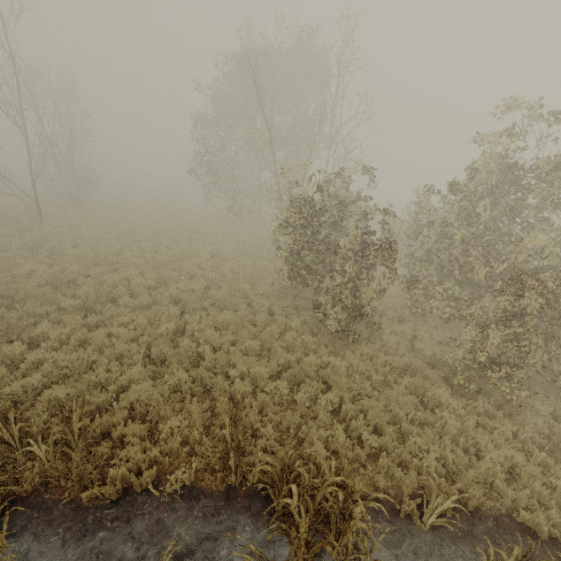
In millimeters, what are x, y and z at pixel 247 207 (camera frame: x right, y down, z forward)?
(-2630, -5749, 22364)

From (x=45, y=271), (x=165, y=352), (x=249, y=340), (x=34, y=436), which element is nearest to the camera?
(x=34, y=436)

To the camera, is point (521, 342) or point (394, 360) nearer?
point (521, 342)

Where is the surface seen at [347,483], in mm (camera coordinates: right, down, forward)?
(914, 2787, 3873)

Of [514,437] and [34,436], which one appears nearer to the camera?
[34,436]

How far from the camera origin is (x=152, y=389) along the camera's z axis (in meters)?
6.30

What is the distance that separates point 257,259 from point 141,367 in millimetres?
9700

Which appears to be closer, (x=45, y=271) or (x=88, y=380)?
(x=88, y=380)

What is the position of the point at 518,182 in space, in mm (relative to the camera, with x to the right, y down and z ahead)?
(6918, -2844, 8264)

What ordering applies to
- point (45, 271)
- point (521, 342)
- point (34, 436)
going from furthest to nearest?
point (45, 271) → point (521, 342) → point (34, 436)

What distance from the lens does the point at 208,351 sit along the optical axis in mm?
7906

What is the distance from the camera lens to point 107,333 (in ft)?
27.5

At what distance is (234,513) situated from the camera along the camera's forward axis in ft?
15.2

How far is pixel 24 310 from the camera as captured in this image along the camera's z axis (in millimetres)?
9156

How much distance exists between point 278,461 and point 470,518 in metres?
3.69

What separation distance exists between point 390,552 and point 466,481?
77.4 inches

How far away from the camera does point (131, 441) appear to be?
521cm

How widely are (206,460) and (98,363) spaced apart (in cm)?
403

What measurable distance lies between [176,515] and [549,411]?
8540 mm

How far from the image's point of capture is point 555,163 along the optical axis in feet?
23.1

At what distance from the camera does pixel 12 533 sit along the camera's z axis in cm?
414

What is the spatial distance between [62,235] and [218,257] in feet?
32.4

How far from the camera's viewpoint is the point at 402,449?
5396 millimetres
